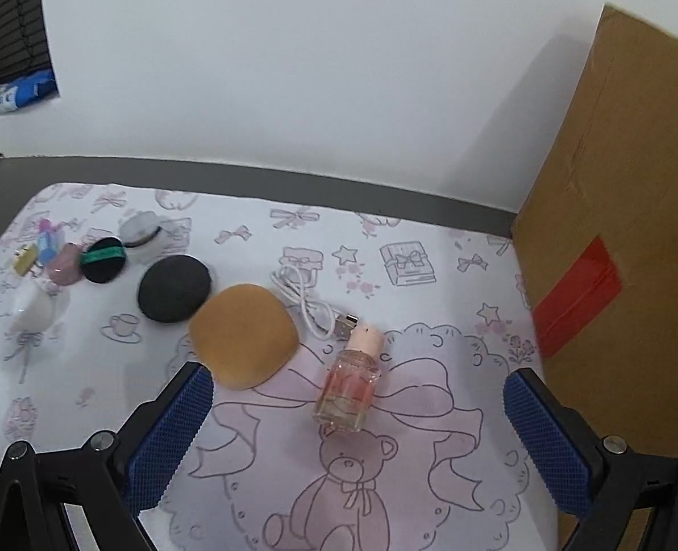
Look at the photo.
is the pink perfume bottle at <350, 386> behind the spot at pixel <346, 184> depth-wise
no
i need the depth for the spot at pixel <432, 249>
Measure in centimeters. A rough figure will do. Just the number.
28
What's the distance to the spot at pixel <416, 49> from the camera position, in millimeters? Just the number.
222
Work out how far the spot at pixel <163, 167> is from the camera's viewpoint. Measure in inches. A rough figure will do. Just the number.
13
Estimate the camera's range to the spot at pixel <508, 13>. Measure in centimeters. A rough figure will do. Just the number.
18
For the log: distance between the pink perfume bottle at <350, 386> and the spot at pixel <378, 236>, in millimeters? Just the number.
139
